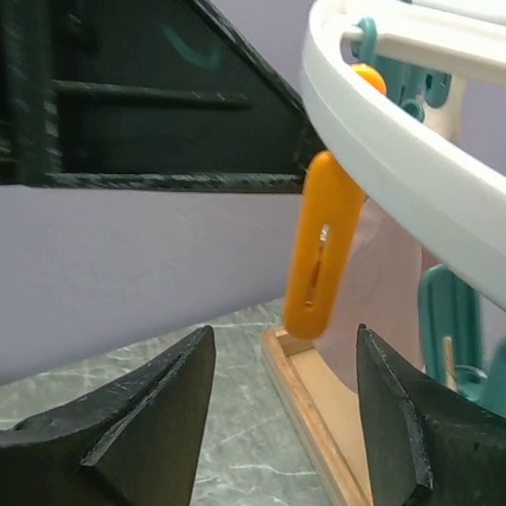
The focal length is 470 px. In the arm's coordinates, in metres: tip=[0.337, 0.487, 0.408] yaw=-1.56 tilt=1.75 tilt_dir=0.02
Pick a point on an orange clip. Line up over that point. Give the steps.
Orange clip: at (320, 254)
Spot straight below the gripper: (283, 339)
Error right in the picture ≈ 0.010 m
Error up in the picture ≈ 0.000 m
Picture right, in the arm's axes = (cos(yaw), sin(yaw)) = (cos(-1.56), sin(-1.56)) = (0.011, -1.000)
Picture up, in the arm's axes = (-sin(yaw), cos(yaw)) = (1.000, 0.011)
Move = error right · picture right + error up · picture up = 0.010 · (0.011, -1.000) + 0.000 · (1.000, 0.011) = (0.000, -0.010) m
New position = tip + move = (0.337, 0.487) + (0.000, -0.010) = (0.337, 0.477) m
Distance to move = √(0.000² + (-0.010)²) = 0.010 m
Lined up before the move (within 0.02 m)? 0.010 < 0.02, so yes
